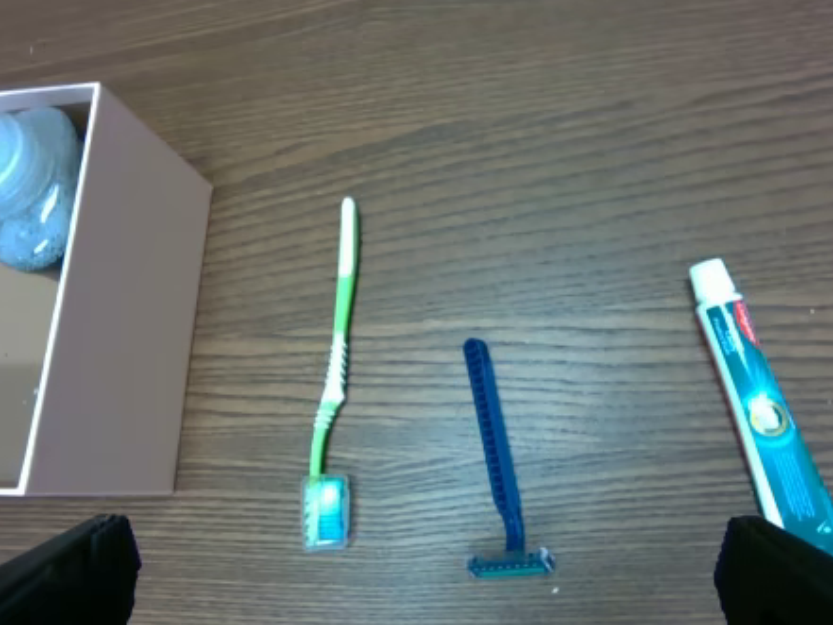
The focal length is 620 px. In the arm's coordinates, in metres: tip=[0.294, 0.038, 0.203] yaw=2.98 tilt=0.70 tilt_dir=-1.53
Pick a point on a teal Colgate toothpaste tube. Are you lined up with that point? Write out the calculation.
Teal Colgate toothpaste tube: pixel (790, 489)
Going straight down, the gripper lands at: (493, 510)
Gap right in the picture: about 0.129 m
Gap up in the picture: about 0.010 m
Picture right, in the arm's axes = (cos(yaw), sin(yaw)) = (cos(2.98), sin(2.98)) = (-0.987, 0.161)
Picture up, in the arm's axes = (-sin(yaw), cos(yaw)) = (-0.161, -0.987)
Move = gap right * picture right + gap up * picture up = 0.129 * (-0.987, 0.161) + 0.010 * (-0.161, -0.987) = (-0.129, 0.011) m
Target = tip + move = (0.294, 0.038) + (-0.129, 0.011) = (0.165, 0.049) m
Length of the move = sqrt((-0.129)^2 + 0.011^2) = 0.129 m
Lined up (within 0.02 m)? 0.129 >= 0.02, so no
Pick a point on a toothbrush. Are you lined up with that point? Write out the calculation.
Toothbrush: pixel (323, 488)
Going straight down, the gripper lands at: (493, 510)
Gap right in the picture: about -0.083 m
Gap up in the picture: about 0.011 m
Picture right, in the arm's axes = (cos(yaw), sin(yaw)) = (cos(2.98), sin(2.98)) = (-0.987, 0.161)
Picture up, in the arm's axes = (-sin(yaw), cos(yaw)) = (-0.161, -0.987)
Move = gap right * picture right + gap up * picture up = -0.083 * (-0.987, 0.161) + 0.011 * (-0.161, -0.987) = (0.080, -0.024) m
Target = tip + move = (0.294, 0.038) + (0.080, -0.024) = (0.374, 0.014) m
Length of the move = sqrt(0.080^2 + (-0.024)^2) = 0.084 m
Lined up (within 0.02 m)? 0.084 >= 0.02, so no
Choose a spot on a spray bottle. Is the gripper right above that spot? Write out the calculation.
Spray bottle: pixel (4, 153)
Going straight down, the gripper lands at: (493, 510)
Gap right in the picture: about -0.188 m
Gap up in the picture: about 0.142 m
Picture right, in the arm's axes = (cos(yaw), sin(yaw)) = (cos(2.98), sin(2.98)) = (-0.987, 0.161)
Picture up, in the arm's axes = (-sin(yaw), cos(yaw)) = (-0.161, -0.987)
Move = gap right * picture right + gap up * picture up = -0.188 * (-0.987, 0.161) + 0.142 * (-0.161, -0.987) = (0.163, -0.170) m
Target = tip + move = (0.294, 0.038) + (0.163, -0.170) = (0.457, -0.132) m
Length of the move = sqrt(0.163^2 + (-0.170)^2) = 0.236 m
Lined up (within 0.02 m)? 0.236 >= 0.02, so no
